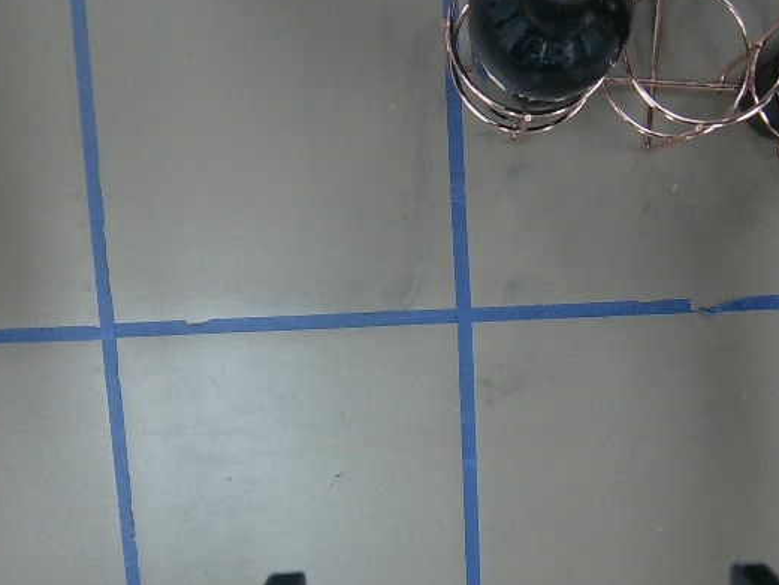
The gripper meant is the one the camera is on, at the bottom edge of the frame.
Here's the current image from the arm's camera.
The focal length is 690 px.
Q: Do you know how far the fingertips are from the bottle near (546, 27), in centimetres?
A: About 21.5 centimetres
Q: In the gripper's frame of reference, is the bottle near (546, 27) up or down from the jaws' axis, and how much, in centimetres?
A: 16.7 centimetres up
